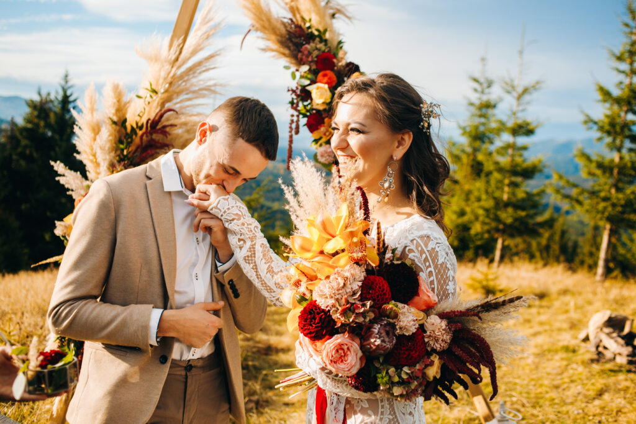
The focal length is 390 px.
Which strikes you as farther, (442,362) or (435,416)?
(435,416)

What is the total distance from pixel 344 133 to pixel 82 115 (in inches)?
75.0

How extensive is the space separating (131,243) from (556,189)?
1522 centimetres

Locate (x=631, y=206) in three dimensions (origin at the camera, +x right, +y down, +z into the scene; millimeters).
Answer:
(9877, -176, 12391)

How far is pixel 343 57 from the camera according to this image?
3.65 metres

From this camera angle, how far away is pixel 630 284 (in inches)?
433

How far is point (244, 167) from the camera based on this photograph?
6.75ft

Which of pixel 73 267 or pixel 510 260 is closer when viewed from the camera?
pixel 73 267

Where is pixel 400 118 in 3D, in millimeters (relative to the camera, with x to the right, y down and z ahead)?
(464, -525, 2219)

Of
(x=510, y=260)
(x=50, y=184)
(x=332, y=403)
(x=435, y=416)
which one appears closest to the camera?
(x=332, y=403)

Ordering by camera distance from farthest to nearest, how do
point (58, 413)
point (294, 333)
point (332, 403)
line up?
1. point (294, 333)
2. point (58, 413)
3. point (332, 403)

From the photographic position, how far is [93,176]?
109 inches

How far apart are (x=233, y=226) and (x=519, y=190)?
14.7 metres

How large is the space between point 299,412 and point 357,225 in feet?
12.6

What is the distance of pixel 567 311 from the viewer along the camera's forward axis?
8.16m

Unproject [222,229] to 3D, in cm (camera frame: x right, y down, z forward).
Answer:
(-49, 9, 201)

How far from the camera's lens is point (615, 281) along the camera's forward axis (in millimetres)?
11547

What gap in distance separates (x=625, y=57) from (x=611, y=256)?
24.7 feet

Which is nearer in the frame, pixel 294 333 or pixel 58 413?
pixel 58 413

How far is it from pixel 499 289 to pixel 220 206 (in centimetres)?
830

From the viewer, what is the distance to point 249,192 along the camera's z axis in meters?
7.20

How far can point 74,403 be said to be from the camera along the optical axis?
185 centimetres

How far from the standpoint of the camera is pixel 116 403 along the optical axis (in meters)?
1.74
